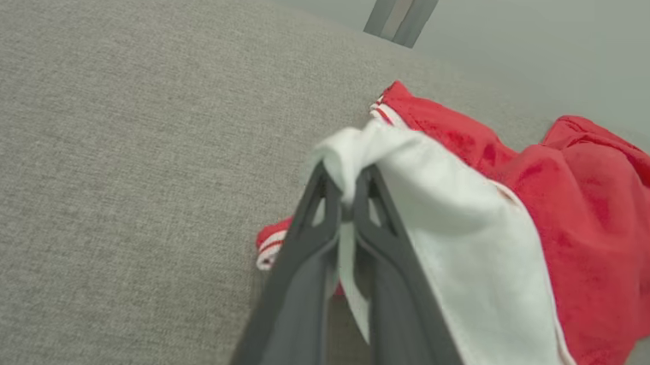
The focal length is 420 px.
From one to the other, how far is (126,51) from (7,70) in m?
0.061

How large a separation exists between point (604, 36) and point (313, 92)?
0.723 m

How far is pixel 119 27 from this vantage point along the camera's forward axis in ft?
0.843

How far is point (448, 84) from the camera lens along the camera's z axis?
0.373m

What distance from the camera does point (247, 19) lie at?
329mm

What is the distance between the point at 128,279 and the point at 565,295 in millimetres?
173

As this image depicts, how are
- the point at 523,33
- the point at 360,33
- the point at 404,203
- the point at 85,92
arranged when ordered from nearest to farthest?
1. the point at 404,203
2. the point at 85,92
3. the point at 360,33
4. the point at 523,33

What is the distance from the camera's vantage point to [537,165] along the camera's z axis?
20.5 centimetres

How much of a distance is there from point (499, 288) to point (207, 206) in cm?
12.8

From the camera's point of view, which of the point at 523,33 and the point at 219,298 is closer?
the point at 219,298

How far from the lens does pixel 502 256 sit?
0.113 meters

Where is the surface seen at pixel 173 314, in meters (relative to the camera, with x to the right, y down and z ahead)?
(-0.055, 0.048, 0.157)

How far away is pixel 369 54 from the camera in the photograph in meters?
0.360

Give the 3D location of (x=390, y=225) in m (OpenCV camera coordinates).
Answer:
(0.014, 0.009, 0.086)

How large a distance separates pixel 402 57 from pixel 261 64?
0.519ft

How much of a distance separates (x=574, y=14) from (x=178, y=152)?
767 mm

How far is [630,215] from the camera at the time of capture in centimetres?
19.8

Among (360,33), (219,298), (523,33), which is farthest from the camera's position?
(523,33)

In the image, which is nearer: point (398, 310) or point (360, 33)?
point (398, 310)

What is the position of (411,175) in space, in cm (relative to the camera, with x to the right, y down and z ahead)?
(2.2, -0.2, 10.1)

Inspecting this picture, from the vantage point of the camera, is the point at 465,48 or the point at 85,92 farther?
the point at 465,48

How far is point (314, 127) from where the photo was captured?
25.3cm

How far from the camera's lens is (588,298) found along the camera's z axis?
0.170 m
